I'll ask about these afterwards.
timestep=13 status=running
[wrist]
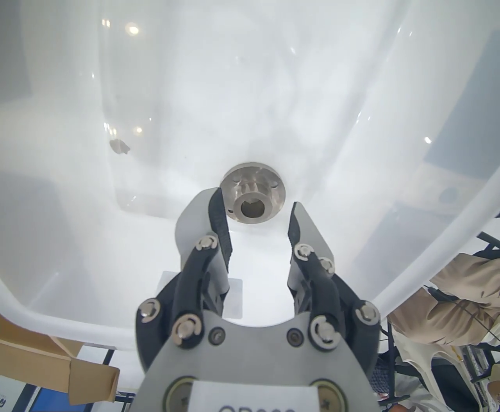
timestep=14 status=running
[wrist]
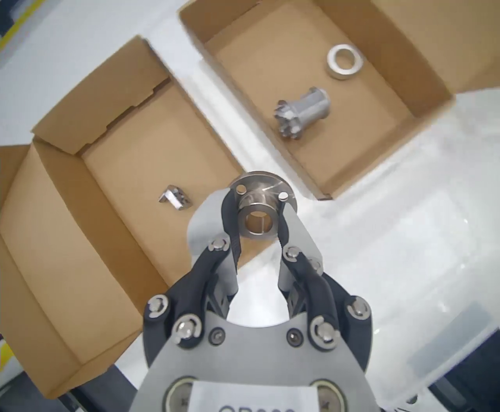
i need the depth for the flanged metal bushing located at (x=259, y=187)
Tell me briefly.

Close to 14.0 centimetres.

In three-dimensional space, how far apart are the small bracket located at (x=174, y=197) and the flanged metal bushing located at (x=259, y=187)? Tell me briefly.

~16.7 centimetres

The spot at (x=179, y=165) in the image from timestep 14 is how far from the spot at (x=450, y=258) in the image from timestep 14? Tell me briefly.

Around 45.1 centimetres.

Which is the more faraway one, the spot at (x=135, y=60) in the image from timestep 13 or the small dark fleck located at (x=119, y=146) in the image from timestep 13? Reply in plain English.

The small dark fleck located at (x=119, y=146) in the image from timestep 13.

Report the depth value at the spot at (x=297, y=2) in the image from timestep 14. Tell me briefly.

Approximately 26.1 centimetres.

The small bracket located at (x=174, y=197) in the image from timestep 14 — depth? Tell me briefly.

Around 26.4 centimetres.

